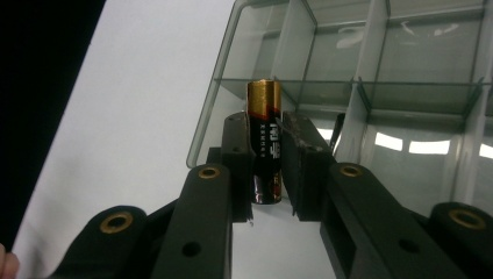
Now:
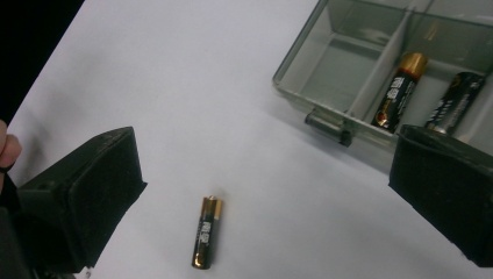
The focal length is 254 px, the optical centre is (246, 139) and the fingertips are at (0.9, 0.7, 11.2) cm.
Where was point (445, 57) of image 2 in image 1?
[328, 102]
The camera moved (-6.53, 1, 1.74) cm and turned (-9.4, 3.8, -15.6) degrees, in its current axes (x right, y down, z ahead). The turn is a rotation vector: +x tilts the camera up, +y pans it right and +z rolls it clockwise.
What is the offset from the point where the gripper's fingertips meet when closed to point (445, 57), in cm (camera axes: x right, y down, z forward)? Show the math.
In image 1: (328, 102)
Lens distortion: small
With the camera's turn undone = (328, 102) rotated by (9.4, -3.8, 15.6) degrees = (325, 82)
Parallax in x = 325 - 445 = -120 px
Pixels from centre = 325 - 246 = 79 px
Depth = (focal length * move right - pixels from centre * move ahead) / parallax = (254 * (-6.53) - 79 * 1.74) / (-120) = (-1658.62 - 137.46) / (-120) = -1796.08 / (-120) = 15.0 cm
Right of the camera ≈ 12.0 cm
Down from the camera ≈ -4.9 cm
From the fingertips = (right, down, depth) - fingertips = (12.0, -4.9, 15.0) - (0.9, 0.7, 11.2) = (11.1, -5.6, 3.8) cm
Between the fingers? no
